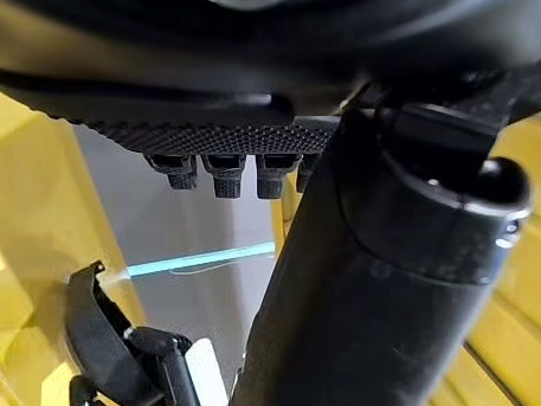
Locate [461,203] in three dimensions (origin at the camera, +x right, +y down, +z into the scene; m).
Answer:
(0.030, 0.000, 0.058)

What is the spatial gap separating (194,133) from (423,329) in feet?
0.200

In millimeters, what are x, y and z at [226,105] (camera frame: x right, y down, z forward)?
(-8, -18, 66)

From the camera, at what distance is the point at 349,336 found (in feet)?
0.234

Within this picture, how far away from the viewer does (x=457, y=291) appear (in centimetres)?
6.5

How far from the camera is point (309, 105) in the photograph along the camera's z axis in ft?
0.216

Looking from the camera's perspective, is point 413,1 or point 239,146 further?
point 239,146

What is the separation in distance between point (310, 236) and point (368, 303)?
0.056 ft

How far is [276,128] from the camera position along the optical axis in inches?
2.87

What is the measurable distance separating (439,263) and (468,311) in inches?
0.68

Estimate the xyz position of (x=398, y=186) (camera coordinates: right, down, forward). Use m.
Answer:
(0.021, -0.003, 0.059)

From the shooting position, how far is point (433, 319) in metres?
0.067

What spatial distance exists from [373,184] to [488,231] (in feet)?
0.066

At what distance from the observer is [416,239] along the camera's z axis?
0.061 meters

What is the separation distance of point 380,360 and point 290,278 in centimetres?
2.4

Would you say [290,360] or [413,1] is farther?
[290,360]

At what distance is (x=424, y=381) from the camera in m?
0.075

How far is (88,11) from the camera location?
0.059 m

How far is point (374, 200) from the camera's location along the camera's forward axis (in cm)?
6.2

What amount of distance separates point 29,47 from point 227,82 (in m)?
0.035

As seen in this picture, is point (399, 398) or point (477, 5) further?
point (399, 398)
